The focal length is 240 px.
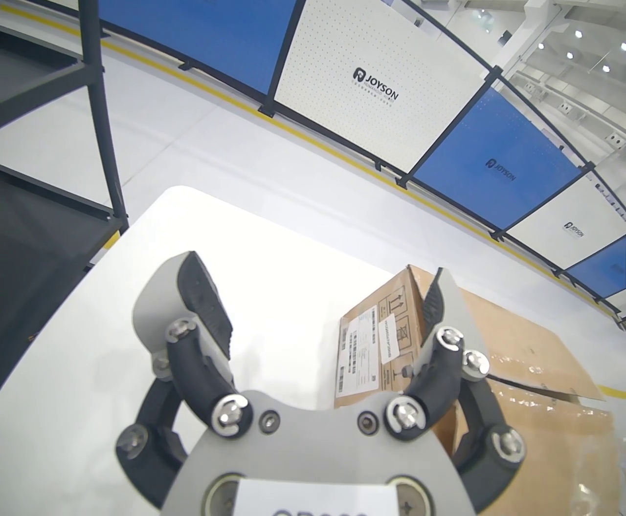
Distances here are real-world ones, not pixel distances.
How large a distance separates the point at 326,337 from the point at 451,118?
2378 millimetres

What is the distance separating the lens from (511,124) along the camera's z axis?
193.6 centimetres

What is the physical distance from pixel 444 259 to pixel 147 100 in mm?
2440

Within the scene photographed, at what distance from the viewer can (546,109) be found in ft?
9.99

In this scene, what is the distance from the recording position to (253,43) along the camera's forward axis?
167.9 cm

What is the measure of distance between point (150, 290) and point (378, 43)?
2270mm

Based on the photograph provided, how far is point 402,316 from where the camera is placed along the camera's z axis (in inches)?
9.85

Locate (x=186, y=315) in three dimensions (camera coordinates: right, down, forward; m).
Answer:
(-0.045, 0.020, 0.079)

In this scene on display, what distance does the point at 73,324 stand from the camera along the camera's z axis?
233 mm

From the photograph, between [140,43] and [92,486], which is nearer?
[92,486]

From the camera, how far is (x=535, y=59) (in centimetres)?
284.4

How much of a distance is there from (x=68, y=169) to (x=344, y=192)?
62.07 inches

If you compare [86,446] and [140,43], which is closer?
[86,446]

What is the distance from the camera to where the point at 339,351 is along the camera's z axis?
35.0 centimetres

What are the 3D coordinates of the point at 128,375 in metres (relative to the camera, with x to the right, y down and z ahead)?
(-0.200, 0.123, 0.234)

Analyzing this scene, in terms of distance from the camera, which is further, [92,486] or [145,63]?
[145,63]

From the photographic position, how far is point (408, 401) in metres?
0.06

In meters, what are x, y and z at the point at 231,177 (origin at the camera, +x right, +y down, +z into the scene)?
(-0.519, -0.489, 1.380)

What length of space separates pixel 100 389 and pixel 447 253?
2.27m

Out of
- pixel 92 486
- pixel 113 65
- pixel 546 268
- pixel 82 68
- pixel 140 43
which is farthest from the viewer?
pixel 546 268

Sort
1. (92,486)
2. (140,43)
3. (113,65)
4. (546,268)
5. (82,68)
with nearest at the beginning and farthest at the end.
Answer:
(92,486) → (82,68) → (113,65) → (140,43) → (546,268)

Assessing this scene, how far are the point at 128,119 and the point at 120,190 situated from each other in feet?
3.88

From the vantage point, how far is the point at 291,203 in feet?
4.88
